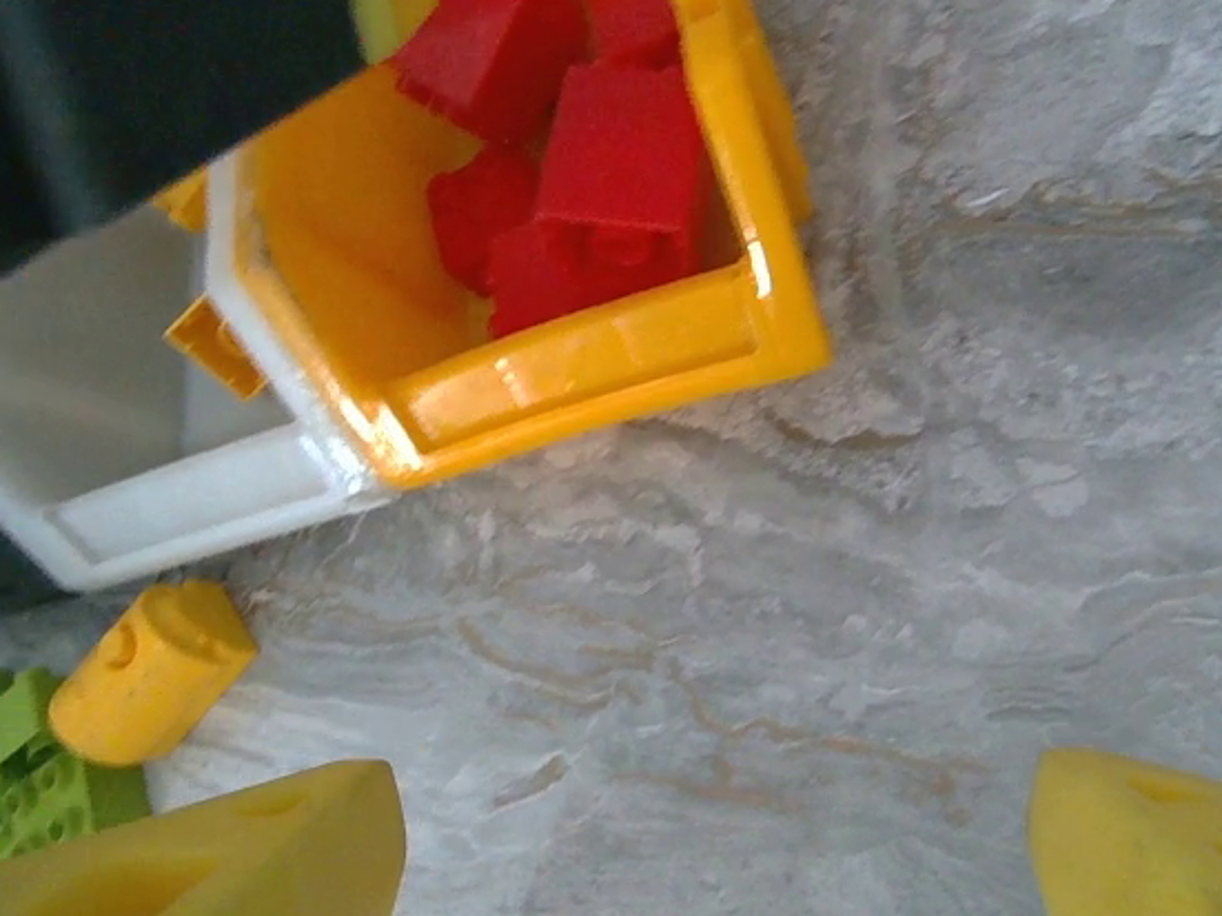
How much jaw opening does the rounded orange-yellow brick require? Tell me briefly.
About 3.8cm, judging by the image.

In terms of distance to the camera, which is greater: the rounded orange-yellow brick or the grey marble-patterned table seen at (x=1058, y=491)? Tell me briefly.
That would be the rounded orange-yellow brick.

